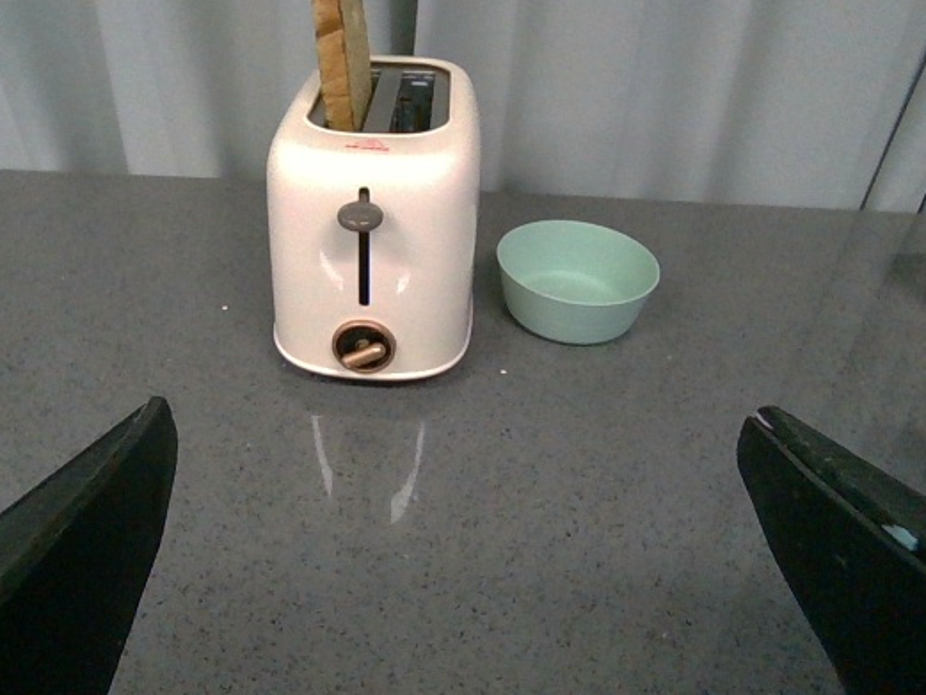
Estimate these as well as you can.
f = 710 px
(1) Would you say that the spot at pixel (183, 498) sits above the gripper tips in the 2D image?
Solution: No.
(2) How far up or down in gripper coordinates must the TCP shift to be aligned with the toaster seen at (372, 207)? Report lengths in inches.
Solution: You'd move 3.5in down.
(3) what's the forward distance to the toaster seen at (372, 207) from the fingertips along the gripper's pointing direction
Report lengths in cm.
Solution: I'd say 27.4cm.
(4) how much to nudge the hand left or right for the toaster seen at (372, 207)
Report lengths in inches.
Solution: Maybe 0.7in to the left.
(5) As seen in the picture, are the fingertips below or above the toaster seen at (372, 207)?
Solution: The fingertips appear below the toaster seen at (372, 207) in the picture.
